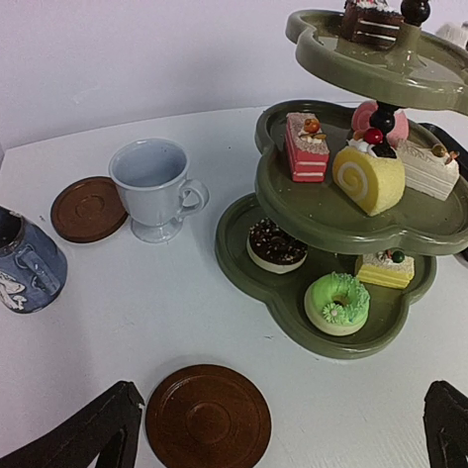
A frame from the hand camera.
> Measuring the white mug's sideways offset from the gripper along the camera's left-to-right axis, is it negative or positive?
negative
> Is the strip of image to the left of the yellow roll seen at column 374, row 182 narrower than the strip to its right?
no
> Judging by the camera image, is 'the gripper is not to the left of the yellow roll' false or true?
false
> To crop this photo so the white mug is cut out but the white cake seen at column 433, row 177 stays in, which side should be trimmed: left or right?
left
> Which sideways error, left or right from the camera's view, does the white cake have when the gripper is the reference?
right
